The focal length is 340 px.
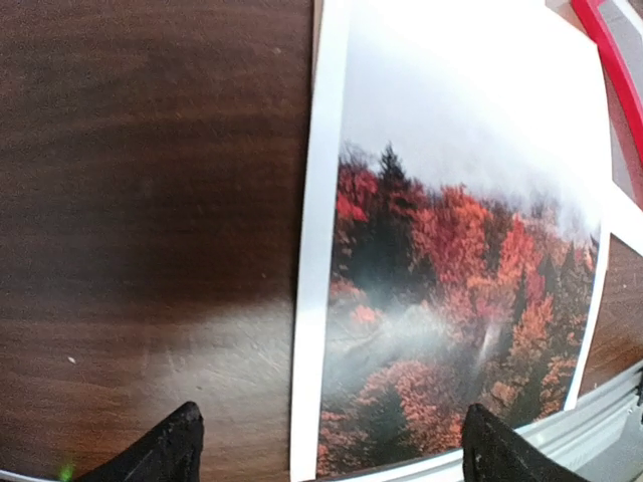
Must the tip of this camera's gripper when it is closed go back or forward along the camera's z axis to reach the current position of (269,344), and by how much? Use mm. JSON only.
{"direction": "forward", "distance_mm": 90}

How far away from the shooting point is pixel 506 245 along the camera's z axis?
219mm

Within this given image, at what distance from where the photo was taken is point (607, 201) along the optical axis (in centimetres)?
25.6

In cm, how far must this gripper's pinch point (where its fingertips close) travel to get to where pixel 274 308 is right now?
9.7

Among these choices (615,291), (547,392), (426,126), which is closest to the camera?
(426,126)

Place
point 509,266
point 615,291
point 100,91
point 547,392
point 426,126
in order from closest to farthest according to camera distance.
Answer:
point 100,91 < point 426,126 < point 509,266 < point 547,392 < point 615,291

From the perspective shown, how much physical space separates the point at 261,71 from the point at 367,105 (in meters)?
0.064

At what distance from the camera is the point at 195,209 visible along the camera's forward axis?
166 millimetres

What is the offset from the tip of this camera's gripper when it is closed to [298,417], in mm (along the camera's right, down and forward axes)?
(-20, 49, 97)

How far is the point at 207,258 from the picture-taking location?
17.0 cm

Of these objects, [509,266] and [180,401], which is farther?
[509,266]

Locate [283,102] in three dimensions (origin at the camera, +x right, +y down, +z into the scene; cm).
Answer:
(-2.6, -8.2, 17.4)

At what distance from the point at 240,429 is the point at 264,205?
0.134m

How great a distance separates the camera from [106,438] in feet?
0.521

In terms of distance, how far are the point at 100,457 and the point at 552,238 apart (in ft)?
1.205

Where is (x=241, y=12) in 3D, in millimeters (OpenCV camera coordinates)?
(-52, -141, 161)

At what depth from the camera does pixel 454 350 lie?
8.56 inches

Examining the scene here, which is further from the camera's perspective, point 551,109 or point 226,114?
point 551,109

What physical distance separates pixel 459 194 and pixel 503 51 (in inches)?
5.11

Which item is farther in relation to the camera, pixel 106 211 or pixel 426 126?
pixel 426 126

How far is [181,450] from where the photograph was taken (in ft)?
0.253

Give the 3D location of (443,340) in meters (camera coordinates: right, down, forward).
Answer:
(0.076, 0.060, 0.214)

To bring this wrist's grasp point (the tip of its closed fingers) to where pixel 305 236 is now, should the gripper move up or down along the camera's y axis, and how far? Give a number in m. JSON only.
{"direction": "up", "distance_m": 0.061}

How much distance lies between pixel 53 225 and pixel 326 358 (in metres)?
0.176

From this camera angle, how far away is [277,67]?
17.1cm

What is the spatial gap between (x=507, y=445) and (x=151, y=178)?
0.613ft

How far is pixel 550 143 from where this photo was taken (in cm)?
22.6
